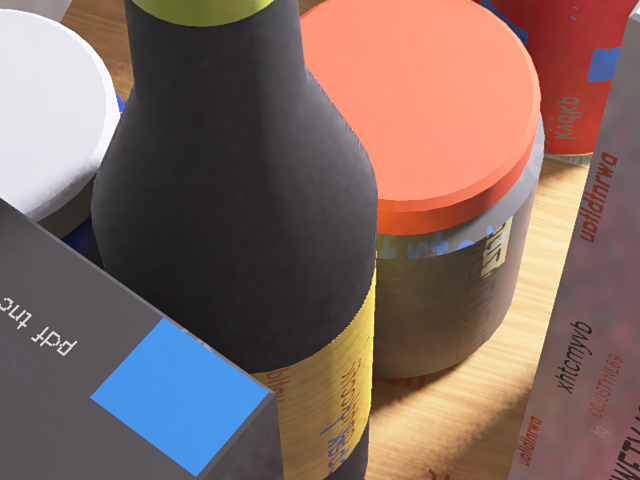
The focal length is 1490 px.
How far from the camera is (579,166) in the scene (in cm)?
47.8

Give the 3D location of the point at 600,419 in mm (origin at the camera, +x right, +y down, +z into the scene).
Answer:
(65, 42, 347)

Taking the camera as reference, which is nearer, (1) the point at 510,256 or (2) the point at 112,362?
(2) the point at 112,362

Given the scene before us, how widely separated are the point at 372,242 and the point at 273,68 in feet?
0.215

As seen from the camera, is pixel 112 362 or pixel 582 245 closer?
pixel 112 362

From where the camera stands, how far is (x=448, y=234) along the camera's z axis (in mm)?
374

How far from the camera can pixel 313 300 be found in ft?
0.980

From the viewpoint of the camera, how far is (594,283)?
0.301 metres

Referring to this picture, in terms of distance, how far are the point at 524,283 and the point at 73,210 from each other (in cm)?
17.5

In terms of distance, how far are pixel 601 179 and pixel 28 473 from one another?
11.6 cm

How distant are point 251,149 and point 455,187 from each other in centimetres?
10.2

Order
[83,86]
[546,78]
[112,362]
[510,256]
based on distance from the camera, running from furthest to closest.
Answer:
[546,78] → [510,256] → [83,86] → [112,362]

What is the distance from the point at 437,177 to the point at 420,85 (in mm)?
28

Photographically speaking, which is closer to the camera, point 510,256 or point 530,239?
point 510,256

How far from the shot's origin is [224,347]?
0.305 meters

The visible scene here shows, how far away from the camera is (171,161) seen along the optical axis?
273 mm

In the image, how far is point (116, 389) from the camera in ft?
0.756

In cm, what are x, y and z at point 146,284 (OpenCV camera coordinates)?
(-3.4, 0.9, 29.7)

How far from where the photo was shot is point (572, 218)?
469mm

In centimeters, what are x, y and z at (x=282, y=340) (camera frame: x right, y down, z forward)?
(-0.8, 2.1, 30.6)

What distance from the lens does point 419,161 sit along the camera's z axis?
14.37 inches

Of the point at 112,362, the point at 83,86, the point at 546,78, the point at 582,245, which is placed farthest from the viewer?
the point at 546,78

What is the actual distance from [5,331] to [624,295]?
12.7 cm
